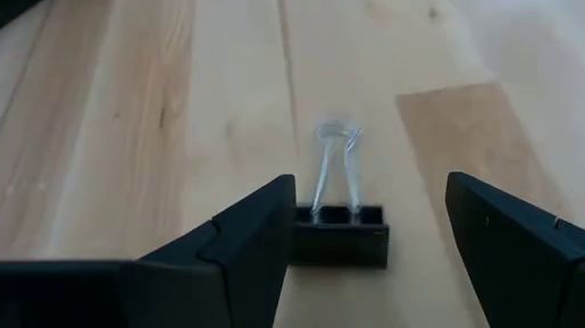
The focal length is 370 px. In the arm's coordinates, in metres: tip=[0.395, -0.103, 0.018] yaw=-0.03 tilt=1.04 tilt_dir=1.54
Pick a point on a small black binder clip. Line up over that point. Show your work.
Small black binder clip: at (340, 235)
Spot straight below the gripper: (371, 215)
Gap right in the picture ≈ -0.010 m
Gap up in the picture ≈ -0.008 m
Picture right, in the arm's axes = (cos(yaw), sin(yaw)) = (cos(-0.03), sin(-0.03)) = (1.000, -0.030)
Picture up, in the arm's axes = (-sin(yaw), cos(yaw)) = (0.030, 1.000)
Move = gap right · picture right + gap up · picture up = -0.010 · (1.000, -0.030) + (-0.008) · (0.030, 1.000) = (-0.010, -0.008) m
New position = tip + move = (0.395, -0.103) + (-0.010, -0.008) = (0.385, -0.111) m
Distance to move = √((-0.010)² + (-0.008)²) = 0.013 m
Lined up already (within 0.02 m)? 0.013 < 0.02, so yes
